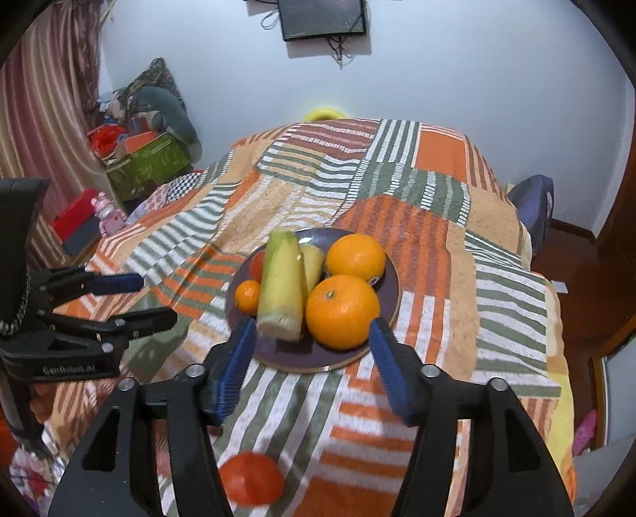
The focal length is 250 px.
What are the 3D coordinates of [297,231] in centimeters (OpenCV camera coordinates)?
(-1.9, -4.4, 33.1)

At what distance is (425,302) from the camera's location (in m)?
0.235

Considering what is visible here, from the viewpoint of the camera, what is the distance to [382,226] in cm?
34.5

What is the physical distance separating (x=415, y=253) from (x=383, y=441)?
0.217 m

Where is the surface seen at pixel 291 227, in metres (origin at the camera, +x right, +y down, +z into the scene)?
(-0.029, -0.055, 0.366)

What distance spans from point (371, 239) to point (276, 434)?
0.676ft

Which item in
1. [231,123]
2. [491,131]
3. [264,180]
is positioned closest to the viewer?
[264,180]

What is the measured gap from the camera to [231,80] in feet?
3.396

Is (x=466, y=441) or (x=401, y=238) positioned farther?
(x=401, y=238)

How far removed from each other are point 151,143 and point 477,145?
6.004 ft

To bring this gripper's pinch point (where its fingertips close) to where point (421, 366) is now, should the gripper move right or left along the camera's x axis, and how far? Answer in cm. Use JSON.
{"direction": "right", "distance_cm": 3.8}

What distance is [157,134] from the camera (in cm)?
115.0

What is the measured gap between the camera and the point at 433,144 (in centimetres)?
46.0

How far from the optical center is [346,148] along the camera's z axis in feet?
1.593

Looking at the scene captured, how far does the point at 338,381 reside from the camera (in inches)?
7.55

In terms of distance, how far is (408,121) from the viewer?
0.529m

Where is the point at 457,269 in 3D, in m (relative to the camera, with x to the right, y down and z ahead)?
(0.173, 0.007, 0.253)

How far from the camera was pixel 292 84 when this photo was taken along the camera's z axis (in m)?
1.013

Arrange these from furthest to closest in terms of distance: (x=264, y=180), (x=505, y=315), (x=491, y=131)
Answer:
(x=491, y=131)
(x=264, y=180)
(x=505, y=315)

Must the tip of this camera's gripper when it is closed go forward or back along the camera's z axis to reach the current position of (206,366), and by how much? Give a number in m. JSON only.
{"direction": "back", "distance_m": 0.054}

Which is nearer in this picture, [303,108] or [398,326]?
[398,326]

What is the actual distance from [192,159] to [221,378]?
181.3 cm

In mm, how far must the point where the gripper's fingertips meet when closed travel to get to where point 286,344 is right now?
113

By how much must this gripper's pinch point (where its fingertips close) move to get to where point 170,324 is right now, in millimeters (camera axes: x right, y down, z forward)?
(-102, 7, 22)

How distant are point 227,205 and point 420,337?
0.355 meters

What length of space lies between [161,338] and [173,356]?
41 millimetres

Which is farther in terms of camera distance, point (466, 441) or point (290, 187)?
point (290, 187)
